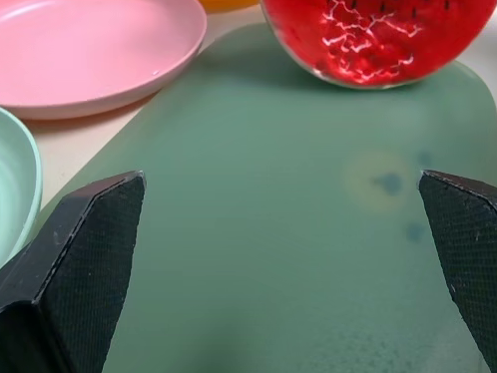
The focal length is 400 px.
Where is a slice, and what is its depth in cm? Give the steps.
Pixel: (367, 23)
Edges: (264, 13), (483, 26)
Apparent span = √((483 − 264)² + (26 − 13)²) = 219 px
True span ≈ 13.8 cm
Depth = focal length × true span / apparent span = 400 × 13.8 / 219 = 25.2 cm
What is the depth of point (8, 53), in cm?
30.1
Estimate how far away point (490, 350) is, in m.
0.072
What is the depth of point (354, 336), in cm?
15.6
